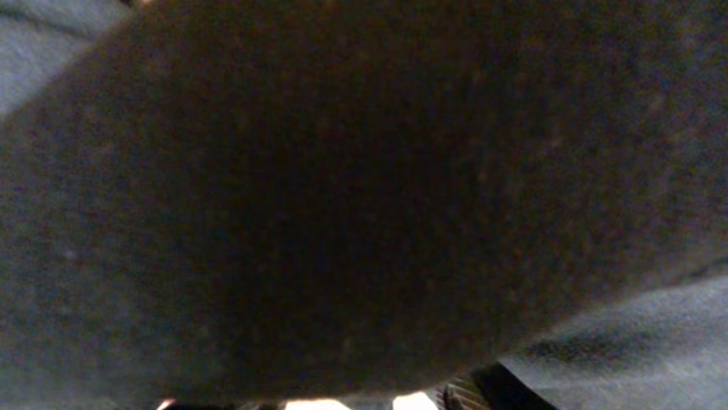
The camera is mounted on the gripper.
distance camera the spot at (621, 384)
Give it in centimeters. Just the number.
Answer:
11.4
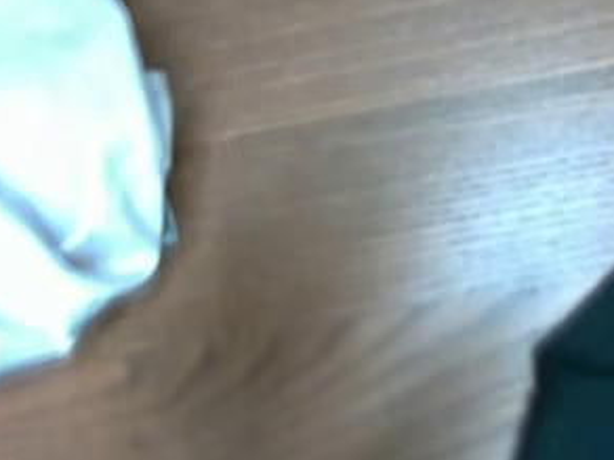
distance camera the spot at (394, 431)
Give it in centimeters. Just the number.
Answer:
30.1
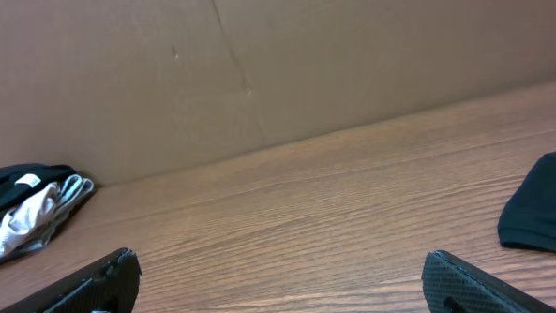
distance camera the spot at (180, 277)
Give it in centimeters. Just the number.
Answer:
37.8
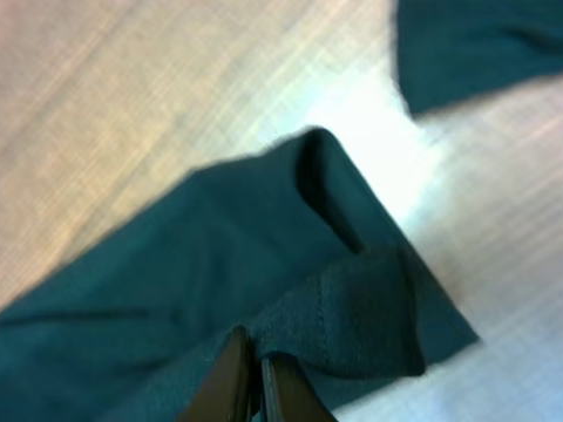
distance camera the spot at (501, 72)
Give it in centimeters. Just the number.
Answer:
18.1
